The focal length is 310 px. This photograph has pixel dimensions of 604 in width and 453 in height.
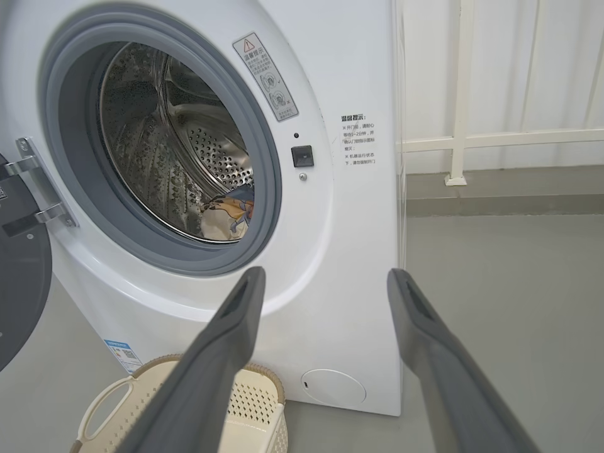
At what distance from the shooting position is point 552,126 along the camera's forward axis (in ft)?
2.995

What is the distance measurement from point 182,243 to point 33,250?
203 mm

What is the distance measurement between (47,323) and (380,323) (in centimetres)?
100.3

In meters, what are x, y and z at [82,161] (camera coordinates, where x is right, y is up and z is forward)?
(-0.315, 0.094, 0.448)

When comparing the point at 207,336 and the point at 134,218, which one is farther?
the point at 134,218

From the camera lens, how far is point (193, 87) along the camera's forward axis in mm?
661

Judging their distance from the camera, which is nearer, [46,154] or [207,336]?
[207,336]

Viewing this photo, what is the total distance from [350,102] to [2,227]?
18.94 inches

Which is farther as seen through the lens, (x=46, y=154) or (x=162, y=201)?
(x=162, y=201)

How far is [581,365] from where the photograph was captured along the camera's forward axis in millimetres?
497

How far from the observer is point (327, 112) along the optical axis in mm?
276

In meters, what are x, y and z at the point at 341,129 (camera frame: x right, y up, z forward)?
(0.037, 0.089, 0.281)

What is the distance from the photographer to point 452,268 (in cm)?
78.5

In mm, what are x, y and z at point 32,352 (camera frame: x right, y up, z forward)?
(-711, -333, 810)

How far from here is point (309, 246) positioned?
379mm

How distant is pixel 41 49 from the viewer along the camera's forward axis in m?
0.344

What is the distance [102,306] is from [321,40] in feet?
1.836

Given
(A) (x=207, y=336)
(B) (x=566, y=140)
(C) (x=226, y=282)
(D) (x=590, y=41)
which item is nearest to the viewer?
(A) (x=207, y=336)

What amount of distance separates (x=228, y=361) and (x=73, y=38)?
0.411 m

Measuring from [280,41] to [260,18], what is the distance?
25 mm

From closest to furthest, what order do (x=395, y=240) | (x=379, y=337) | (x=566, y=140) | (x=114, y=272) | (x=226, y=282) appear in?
1. (x=395, y=240)
2. (x=379, y=337)
3. (x=226, y=282)
4. (x=114, y=272)
5. (x=566, y=140)

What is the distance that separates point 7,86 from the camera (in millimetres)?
387

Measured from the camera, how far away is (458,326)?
0.628 m
